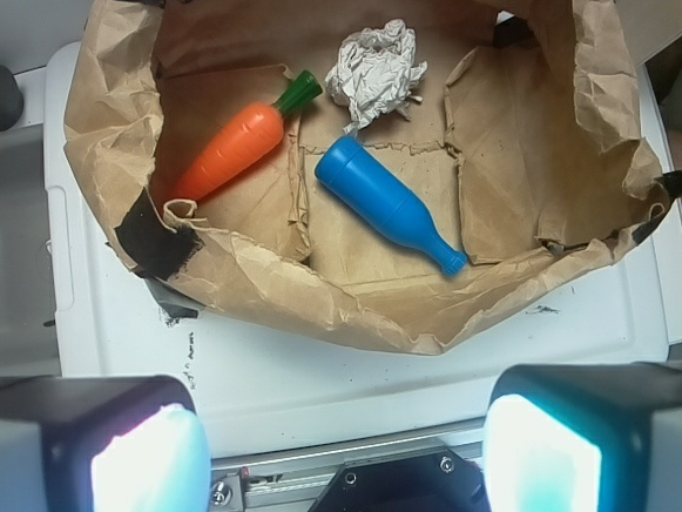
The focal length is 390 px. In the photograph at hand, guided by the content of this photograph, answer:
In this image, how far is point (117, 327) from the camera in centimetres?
24.4

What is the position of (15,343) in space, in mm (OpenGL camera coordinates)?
(-260, -69, -283)

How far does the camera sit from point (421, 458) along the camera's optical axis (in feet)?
0.761

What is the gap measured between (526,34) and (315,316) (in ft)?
0.804

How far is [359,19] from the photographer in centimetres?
26.0

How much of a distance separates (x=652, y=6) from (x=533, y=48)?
84 mm

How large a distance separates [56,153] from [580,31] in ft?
1.049

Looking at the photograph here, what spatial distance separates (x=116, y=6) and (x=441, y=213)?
21.0cm

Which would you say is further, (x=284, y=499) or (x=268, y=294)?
(x=284, y=499)

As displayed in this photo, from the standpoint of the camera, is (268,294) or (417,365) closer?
(268,294)

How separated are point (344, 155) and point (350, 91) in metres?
0.037

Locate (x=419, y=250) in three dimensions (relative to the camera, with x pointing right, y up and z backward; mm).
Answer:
(52, 3, -256)

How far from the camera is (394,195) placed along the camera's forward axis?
235 millimetres

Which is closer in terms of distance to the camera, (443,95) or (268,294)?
(268,294)

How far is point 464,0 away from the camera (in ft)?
0.836

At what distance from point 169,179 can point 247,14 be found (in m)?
0.116

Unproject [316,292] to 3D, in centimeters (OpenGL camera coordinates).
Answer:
(-0.8, -1.2, -12.9)

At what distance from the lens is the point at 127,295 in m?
0.246

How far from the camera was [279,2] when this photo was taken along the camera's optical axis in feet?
0.788

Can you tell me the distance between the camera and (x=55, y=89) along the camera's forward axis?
0.260 m

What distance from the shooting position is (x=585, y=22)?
168mm
